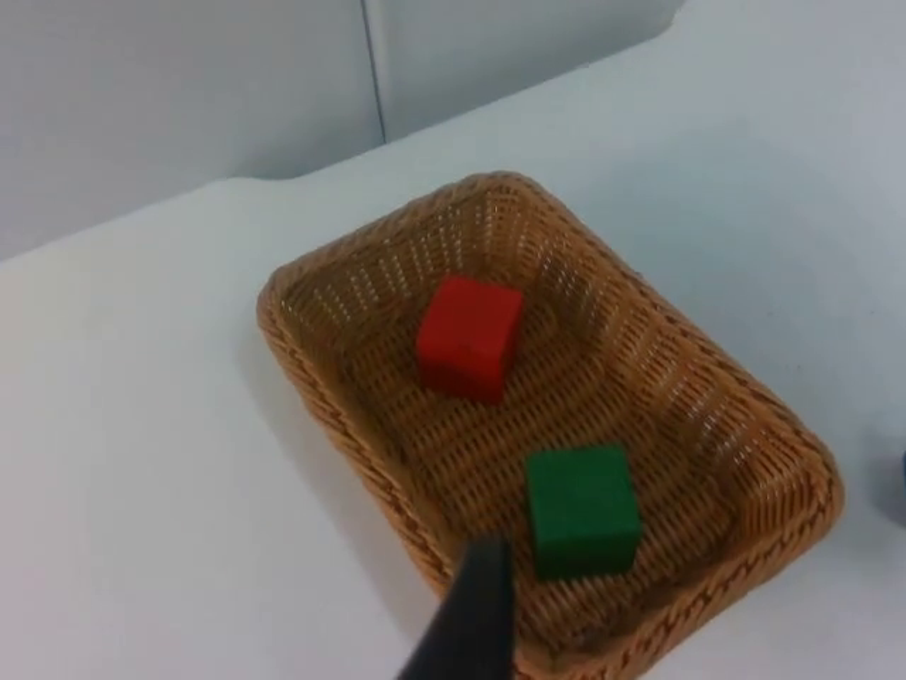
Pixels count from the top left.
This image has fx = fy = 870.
If an object at the centre and the brown wicker basket at (738,485) were listed from right to left, would the brown wicker basket at (738,485) be listed after or before the centre object? before
Rotate this image 180 degrees: would the green cube at (586,523) then appear lower than the red cube at (470,325)? no
I want a half-size crop that excludes the part of the brown wicker basket at (738,485). Which half do I discard, right or left? right
